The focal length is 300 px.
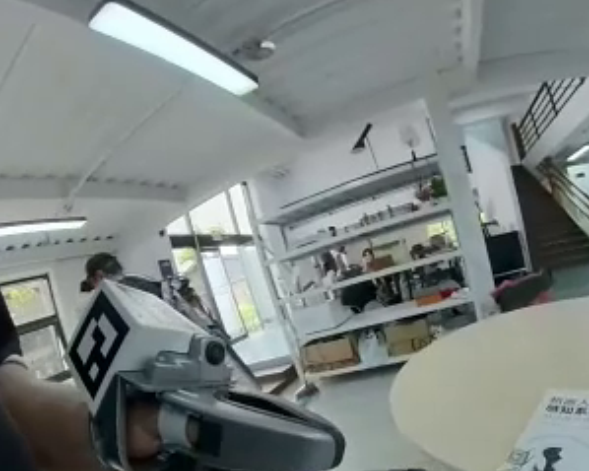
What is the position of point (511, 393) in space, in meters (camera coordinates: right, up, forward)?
(0.385, -0.277, 0.389)

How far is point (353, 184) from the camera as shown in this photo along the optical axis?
2.77 metres

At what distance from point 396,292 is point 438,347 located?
3.32m

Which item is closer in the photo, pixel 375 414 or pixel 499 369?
pixel 499 369

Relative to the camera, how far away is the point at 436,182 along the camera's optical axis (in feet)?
8.62

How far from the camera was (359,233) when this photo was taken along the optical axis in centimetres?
286.4

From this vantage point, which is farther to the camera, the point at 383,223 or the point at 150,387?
the point at 383,223

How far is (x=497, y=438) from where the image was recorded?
28.9cm

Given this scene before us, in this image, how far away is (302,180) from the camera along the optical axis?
845.7 centimetres

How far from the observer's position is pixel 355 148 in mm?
2888

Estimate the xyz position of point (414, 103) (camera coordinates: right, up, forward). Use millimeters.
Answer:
(1130, 1430, 2987)

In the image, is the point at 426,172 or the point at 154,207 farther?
the point at 154,207

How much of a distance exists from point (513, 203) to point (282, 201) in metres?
6.06

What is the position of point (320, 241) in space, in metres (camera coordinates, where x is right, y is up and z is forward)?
(0.243, -0.054, 3.001)

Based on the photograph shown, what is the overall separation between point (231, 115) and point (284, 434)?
332.2cm

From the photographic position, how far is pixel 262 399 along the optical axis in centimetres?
19.7

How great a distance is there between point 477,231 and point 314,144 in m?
2.07

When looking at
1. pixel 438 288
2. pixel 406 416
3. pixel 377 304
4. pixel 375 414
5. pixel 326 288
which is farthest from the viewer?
pixel 377 304

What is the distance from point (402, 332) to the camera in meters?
2.52

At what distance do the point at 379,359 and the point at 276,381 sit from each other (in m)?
1.41

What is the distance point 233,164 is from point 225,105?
1.14 m

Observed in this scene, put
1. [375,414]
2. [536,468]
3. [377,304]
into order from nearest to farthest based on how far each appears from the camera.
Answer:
[536,468] → [375,414] → [377,304]

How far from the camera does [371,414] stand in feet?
6.29
